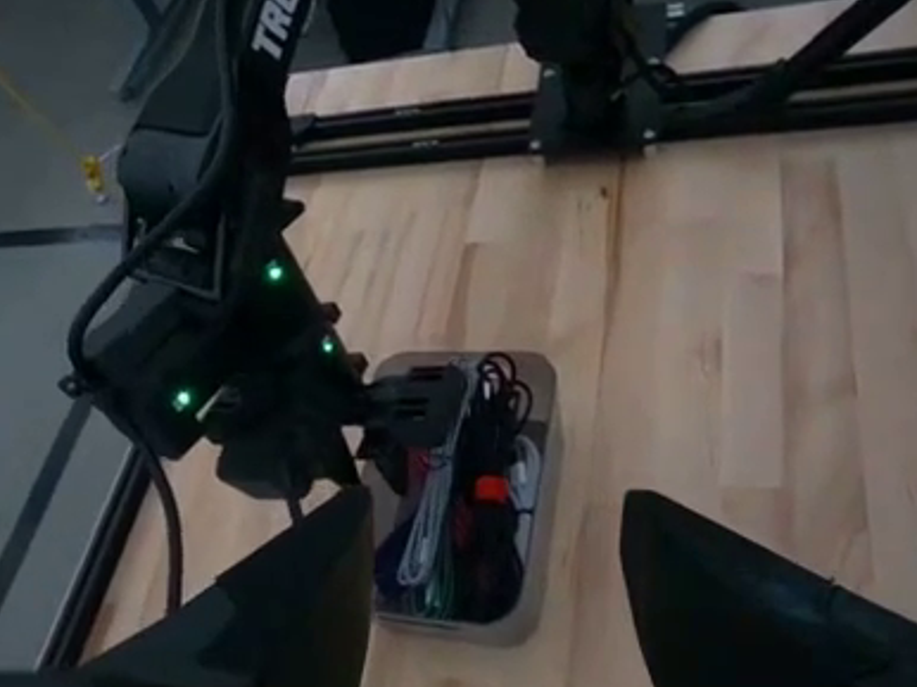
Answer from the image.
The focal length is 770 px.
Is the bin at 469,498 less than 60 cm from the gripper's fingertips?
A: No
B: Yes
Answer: B
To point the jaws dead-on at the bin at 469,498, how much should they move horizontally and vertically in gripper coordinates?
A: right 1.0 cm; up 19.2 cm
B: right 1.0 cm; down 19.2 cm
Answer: B
